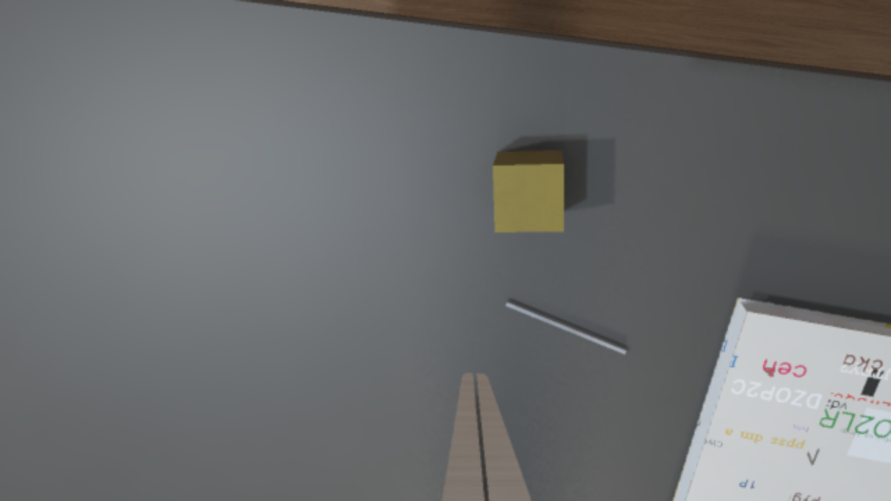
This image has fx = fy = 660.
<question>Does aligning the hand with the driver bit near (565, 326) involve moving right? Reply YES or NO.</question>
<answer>YES.</answer>
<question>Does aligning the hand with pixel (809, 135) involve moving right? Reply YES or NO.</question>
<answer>YES.</answer>
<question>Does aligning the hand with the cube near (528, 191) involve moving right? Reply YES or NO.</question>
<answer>YES.</answer>
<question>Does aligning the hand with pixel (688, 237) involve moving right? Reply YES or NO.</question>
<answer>YES.</answer>
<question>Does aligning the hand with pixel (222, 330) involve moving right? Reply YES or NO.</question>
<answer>NO.</answer>
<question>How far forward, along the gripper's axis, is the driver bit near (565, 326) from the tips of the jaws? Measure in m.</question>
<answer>The driver bit near (565, 326) is 0.18 metres ahead.</answer>
